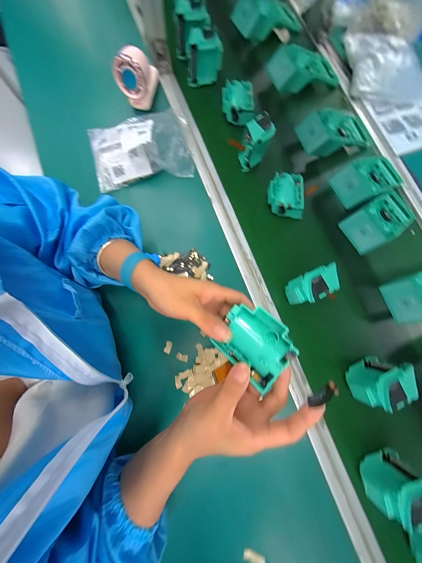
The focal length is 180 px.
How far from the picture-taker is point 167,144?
1.167 ft

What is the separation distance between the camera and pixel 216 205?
0.385m

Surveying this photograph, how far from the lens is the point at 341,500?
0.972 feet

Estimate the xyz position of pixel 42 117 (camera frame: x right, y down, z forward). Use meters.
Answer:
(-0.915, -0.892, 0.996)

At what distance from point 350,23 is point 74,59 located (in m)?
0.951

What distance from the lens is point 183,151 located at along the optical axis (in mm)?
376

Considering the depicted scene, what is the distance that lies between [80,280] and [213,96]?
512 millimetres

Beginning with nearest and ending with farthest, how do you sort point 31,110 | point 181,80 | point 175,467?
1. point 175,467
2. point 181,80
3. point 31,110

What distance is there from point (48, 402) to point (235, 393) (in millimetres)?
184

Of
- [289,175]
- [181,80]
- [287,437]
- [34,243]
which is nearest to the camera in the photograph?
[287,437]

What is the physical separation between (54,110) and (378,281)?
1.567 meters

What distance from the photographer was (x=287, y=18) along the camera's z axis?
0.469 metres

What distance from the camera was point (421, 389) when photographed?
0.429m

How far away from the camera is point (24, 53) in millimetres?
742

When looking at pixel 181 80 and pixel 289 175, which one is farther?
pixel 181 80

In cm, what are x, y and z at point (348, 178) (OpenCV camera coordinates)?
(29.4, -22.0, 39.0)

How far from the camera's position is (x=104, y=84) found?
0.787m

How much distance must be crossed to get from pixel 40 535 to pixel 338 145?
70.0 centimetres

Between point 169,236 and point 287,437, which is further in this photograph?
point 169,236

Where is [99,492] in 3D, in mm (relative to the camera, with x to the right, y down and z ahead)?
(-132, 250, 217)

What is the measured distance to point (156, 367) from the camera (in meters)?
0.324

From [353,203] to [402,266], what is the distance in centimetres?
15.8

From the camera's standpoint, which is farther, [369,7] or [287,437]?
[369,7]
